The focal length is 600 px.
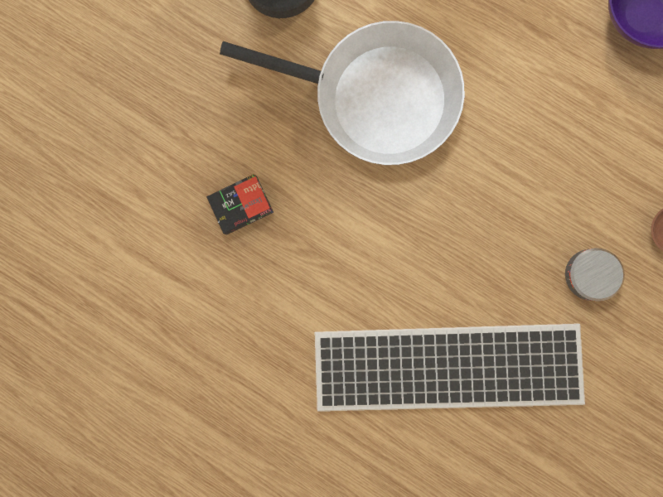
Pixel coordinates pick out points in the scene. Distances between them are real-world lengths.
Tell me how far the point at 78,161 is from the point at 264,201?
34.4cm

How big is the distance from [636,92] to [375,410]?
27.11 inches

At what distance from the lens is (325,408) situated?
985mm

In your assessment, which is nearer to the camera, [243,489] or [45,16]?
[243,489]

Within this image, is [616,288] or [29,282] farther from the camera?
[29,282]

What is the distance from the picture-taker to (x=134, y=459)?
101.1 centimetres

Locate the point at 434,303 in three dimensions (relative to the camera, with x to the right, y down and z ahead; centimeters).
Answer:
(17.3, 9.2, 99.9)

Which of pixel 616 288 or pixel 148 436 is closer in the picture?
pixel 616 288

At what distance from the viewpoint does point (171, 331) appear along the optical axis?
1020mm

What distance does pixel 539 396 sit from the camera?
0.965 m

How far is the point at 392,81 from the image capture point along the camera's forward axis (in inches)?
40.17

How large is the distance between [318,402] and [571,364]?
0.416 meters

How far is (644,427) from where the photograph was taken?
970 millimetres

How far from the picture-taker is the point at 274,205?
1023 mm

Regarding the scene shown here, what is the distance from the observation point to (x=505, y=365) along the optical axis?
0.970m

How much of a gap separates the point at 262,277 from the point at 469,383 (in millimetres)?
386

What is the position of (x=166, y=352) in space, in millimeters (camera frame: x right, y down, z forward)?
(-282, 177, 1018)
